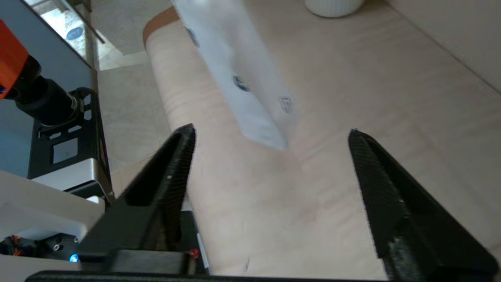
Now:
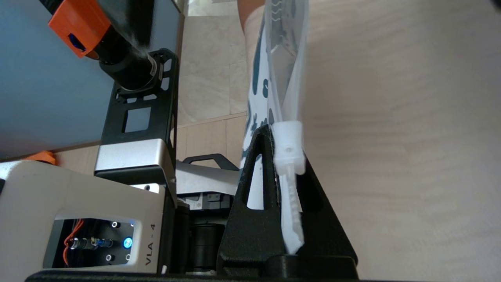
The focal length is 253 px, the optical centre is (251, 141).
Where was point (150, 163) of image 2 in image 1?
[86, 180]
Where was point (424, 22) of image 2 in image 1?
[256, 24]
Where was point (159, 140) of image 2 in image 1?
[92, 159]
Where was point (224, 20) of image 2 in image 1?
[138, 68]
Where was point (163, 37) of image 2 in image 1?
hidden
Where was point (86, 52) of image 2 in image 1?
[5, 92]
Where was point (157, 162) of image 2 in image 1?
[93, 177]
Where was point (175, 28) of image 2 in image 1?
[88, 83]
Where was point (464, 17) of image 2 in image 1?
[276, 18]
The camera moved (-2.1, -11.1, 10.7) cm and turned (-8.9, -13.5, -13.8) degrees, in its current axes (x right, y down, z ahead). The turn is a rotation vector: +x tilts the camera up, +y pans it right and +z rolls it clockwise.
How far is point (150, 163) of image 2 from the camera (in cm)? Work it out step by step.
In image 1: (86, 180)
Lens distortion: small
Corrected for the turn = (86, 180) rotated by (8.9, 13.5, 13.8) degrees = (161, 109)
Shift in y = 109 − 163 = -54 px
Pixels from centre = 109 − 141 = -32 px
Depth = (focal length × move down − pixels from centre × move ahead) ÷ shift = (253 × (-11.1) − (-32) × 10.7) ÷ (-54) = (-2808.3 − (-342.4)) ÷ (-54) = -2465.9 ÷ (-54) = 45.7 cm
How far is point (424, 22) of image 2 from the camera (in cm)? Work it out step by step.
In image 1: (256, 24)
Lens distortion: small
Corrected for the turn = (256, 24) rotated by (8.9, 13.5, 13.8) degrees = (358, -22)
Shift in x = 358 − 424 = -66 px
Pixels from centre = 358 − 251 = 107 px
Depth = (focal length × move right − pixels from centre × move ahead) ÷ shift = (253 × (-2.1) − 107 × 10.7) ÷ (-66) = (-531.3 − 1144.9) ÷ (-66) = -1676.2 ÷ (-66) = 25.4 cm
